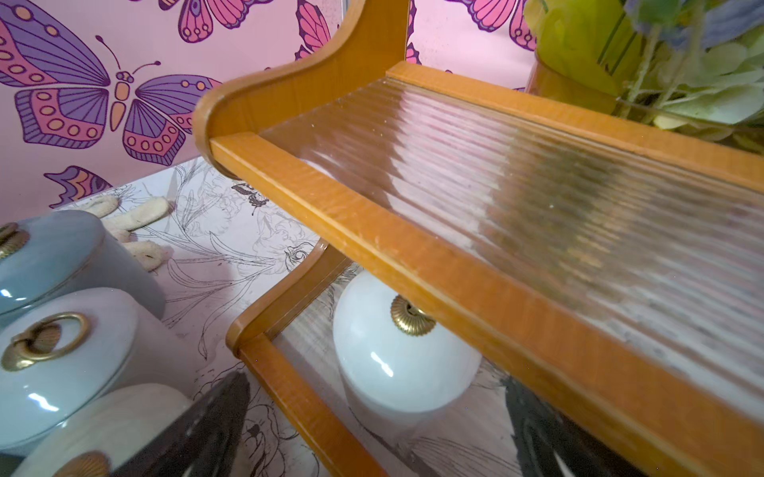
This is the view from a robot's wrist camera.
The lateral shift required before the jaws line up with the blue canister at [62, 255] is 20 cm to the left.
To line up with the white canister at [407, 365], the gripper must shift right.
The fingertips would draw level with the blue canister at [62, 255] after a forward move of 8 cm.
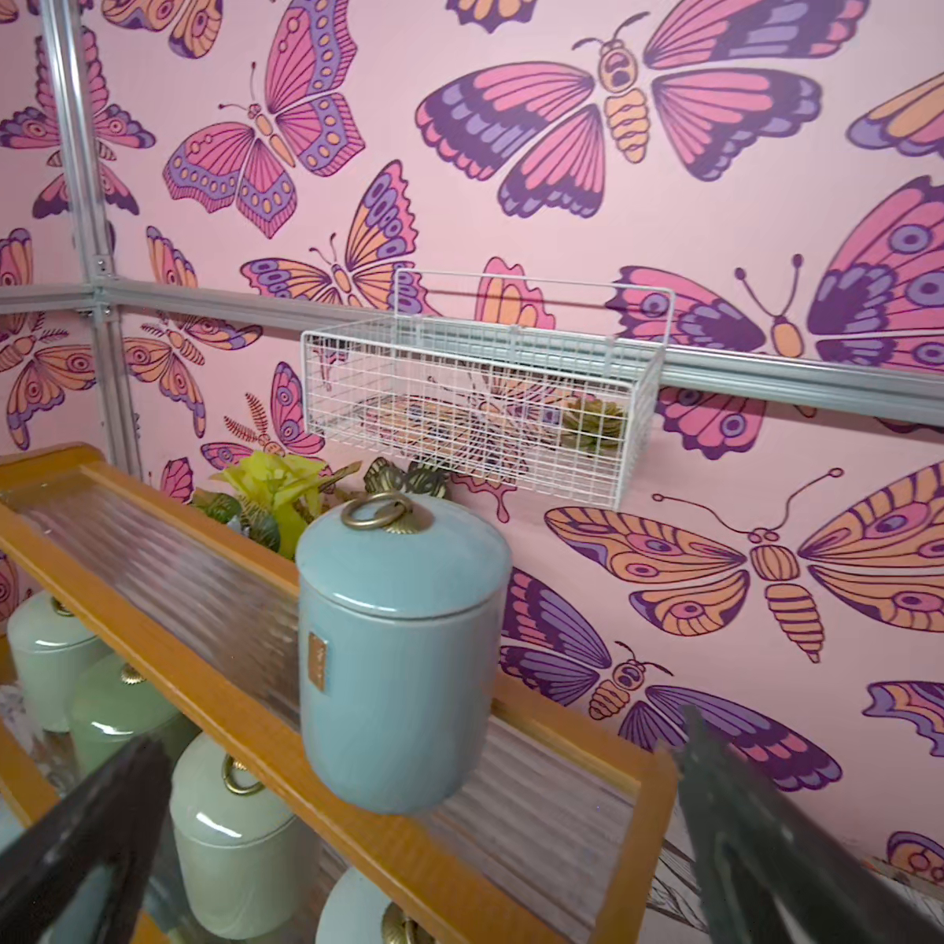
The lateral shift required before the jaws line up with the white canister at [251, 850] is 8 cm to the left.
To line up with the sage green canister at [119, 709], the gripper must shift left.
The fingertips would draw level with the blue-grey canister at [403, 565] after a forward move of 8 cm.
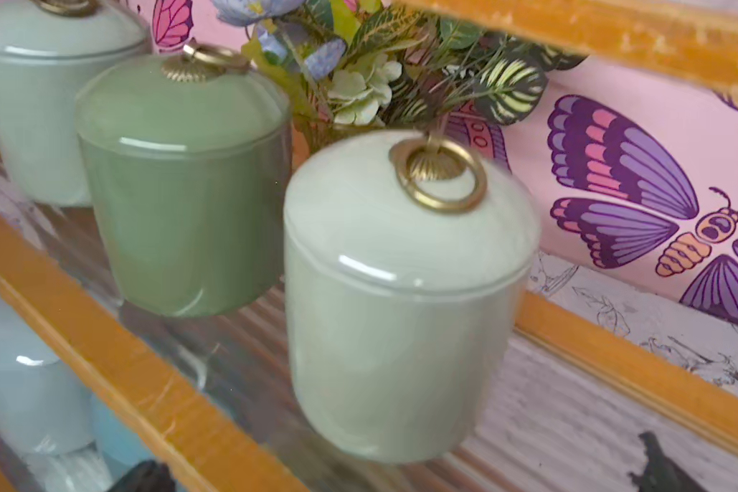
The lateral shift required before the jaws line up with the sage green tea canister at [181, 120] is 7 cm to the left.
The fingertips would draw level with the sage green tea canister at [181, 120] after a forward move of 9 cm.
